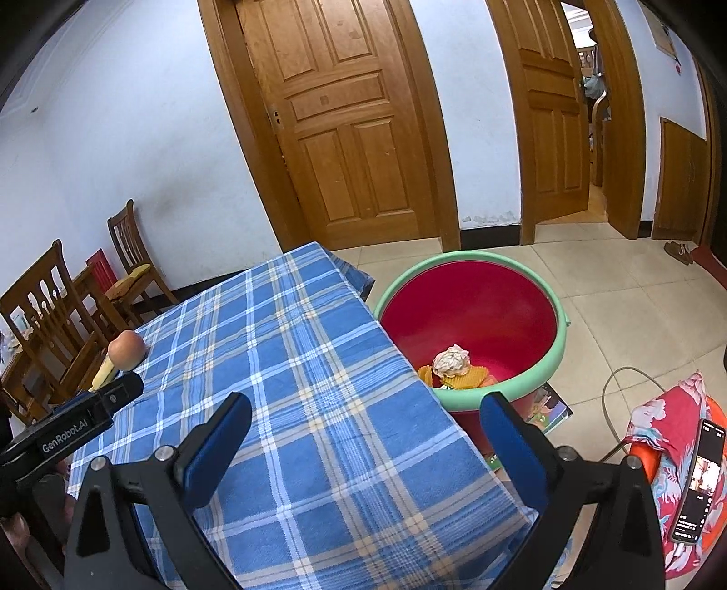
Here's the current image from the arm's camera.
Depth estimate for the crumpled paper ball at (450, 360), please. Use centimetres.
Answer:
The camera is 46.7 cm from the crumpled paper ball at (450, 360).
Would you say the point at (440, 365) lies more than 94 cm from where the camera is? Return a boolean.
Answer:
false
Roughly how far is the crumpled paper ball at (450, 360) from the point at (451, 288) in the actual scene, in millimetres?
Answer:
Approximately 131 mm.
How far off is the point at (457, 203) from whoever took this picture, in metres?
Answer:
It's 1.244 m away.
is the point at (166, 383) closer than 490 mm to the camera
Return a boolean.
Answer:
true
